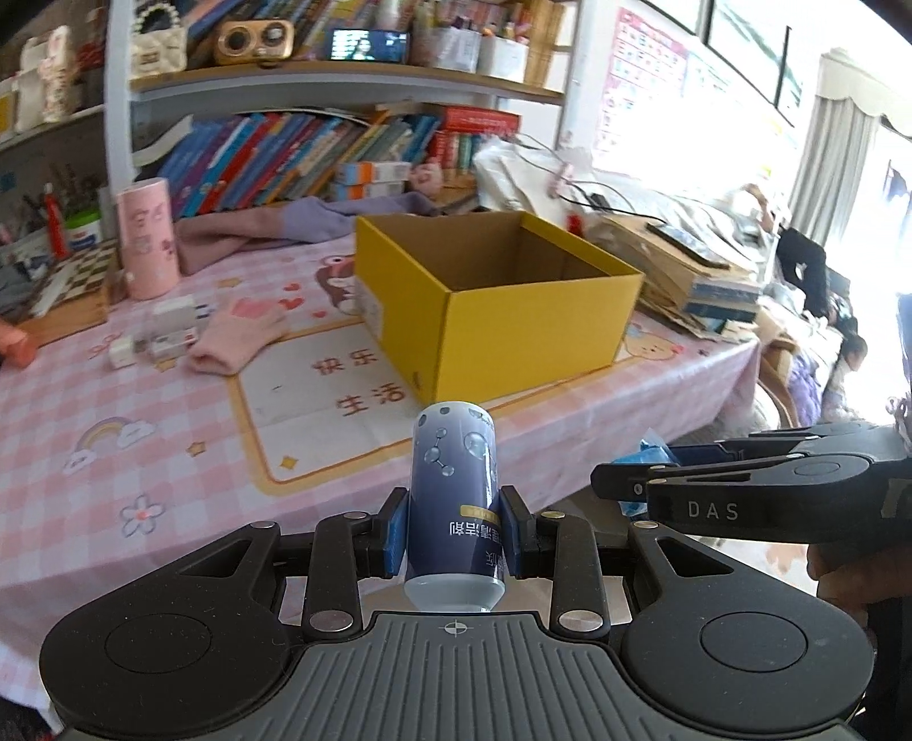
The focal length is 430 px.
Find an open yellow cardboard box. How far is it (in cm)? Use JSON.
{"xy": [491, 308], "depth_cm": 32.1}
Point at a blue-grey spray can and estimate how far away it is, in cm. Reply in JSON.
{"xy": [455, 502], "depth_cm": 12.2}
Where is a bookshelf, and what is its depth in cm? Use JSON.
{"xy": [320, 154], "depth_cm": 71.6}
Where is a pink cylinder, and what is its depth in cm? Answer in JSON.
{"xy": [147, 245], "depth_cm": 43.0}
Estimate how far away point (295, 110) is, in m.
0.635
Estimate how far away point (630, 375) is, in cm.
46.3
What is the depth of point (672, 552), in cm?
8.1
